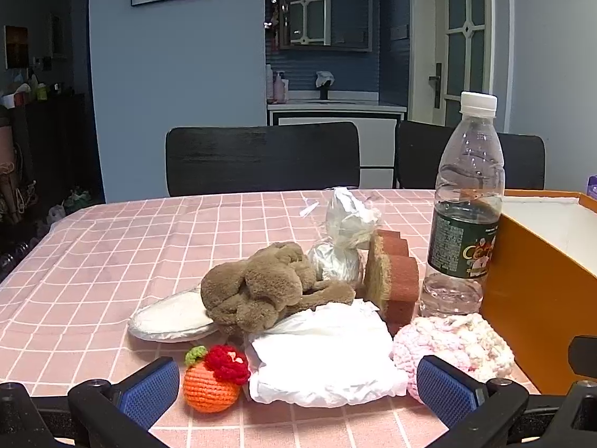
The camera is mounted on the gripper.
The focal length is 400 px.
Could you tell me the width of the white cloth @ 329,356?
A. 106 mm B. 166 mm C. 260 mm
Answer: A.
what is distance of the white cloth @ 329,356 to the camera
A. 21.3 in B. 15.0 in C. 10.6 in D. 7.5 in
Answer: C.
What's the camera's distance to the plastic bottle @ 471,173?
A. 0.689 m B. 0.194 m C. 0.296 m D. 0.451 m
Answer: C.
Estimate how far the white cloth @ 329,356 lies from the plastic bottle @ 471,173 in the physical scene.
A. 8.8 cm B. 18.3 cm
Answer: B.
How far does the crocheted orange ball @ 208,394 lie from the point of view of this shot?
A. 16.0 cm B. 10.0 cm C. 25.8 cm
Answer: C.
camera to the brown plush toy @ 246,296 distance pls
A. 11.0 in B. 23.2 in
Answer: A.
